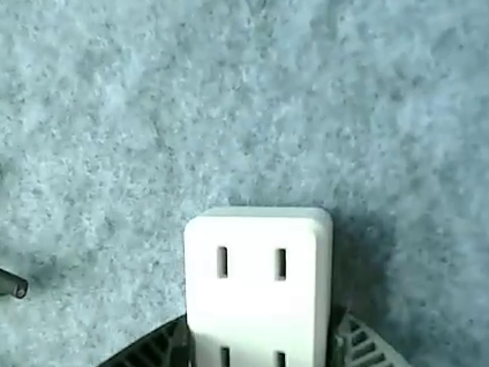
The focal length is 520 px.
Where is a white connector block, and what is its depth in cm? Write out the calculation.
Position in the image: (258, 262)
Edge pixels: (189, 328), (326, 330)
Span in pixels = sqrt((326 - 189)^2 + (330 - 328)^2) = 137 px
Actual span ≈ 3.0 cm
Distance from the camera = focal length * actual span / span in pixels = 520 * 3.0 / 137 = 11.4 cm
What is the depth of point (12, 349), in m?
0.155
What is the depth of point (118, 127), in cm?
12.8
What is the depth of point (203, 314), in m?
0.116
